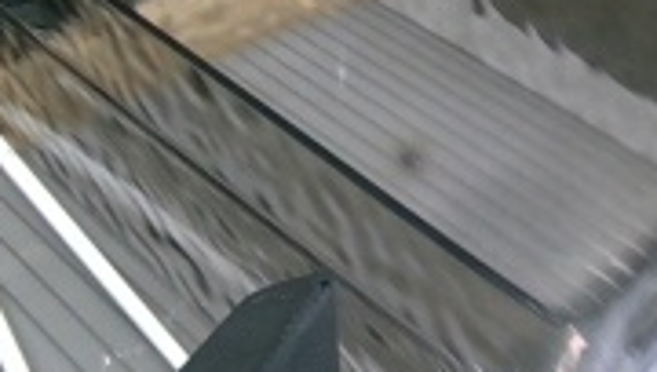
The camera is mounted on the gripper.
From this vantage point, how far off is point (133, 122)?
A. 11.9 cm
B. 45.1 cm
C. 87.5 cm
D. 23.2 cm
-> D
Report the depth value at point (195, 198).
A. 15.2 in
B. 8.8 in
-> B
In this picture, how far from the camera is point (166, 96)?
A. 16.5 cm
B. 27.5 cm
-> B
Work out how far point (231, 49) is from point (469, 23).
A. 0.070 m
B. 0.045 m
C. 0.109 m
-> C
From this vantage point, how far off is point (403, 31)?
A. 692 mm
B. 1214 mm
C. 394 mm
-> C
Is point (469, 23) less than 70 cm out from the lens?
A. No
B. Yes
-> B
